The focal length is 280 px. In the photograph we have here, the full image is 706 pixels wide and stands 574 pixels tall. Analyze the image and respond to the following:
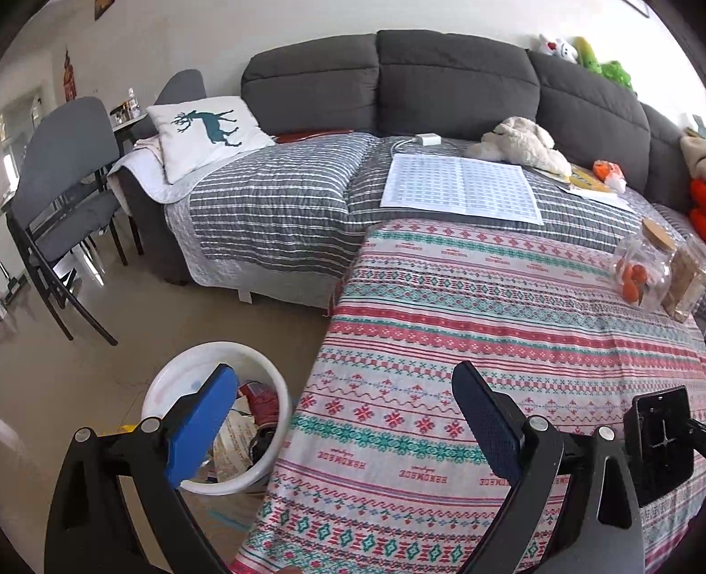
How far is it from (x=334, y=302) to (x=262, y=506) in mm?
409

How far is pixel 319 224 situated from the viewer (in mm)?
524

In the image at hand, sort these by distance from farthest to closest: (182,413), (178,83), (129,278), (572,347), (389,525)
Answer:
(129,278) > (178,83) > (572,347) > (389,525) > (182,413)

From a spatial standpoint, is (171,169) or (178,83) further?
(178,83)

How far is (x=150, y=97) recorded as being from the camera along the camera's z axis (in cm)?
106.9

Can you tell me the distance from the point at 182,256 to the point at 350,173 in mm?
560

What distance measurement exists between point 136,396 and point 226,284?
434 millimetres

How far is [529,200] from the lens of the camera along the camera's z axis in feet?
1.358

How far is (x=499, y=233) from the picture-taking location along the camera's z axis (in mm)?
406

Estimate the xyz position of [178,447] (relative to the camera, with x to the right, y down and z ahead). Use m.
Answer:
(-0.050, 0.046, 0.058)

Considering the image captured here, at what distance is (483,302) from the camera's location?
1.043ft

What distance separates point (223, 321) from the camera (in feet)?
2.438

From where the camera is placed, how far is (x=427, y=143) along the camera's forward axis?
2.261ft

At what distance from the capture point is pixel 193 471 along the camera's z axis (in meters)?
0.063

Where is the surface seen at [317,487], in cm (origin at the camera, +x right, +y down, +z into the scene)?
(-2.7, 16.0, 17.9)

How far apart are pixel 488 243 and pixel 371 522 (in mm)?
397

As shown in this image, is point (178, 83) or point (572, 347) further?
point (178, 83)

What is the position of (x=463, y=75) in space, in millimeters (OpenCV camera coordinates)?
(369, -691, 659)

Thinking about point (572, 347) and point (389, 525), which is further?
point (572, 347)

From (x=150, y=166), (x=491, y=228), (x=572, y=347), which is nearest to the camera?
(x=572, y=347)

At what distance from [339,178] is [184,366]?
45.2 centimetres

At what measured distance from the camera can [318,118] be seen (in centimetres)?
82.9

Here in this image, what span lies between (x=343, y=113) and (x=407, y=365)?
866 mm
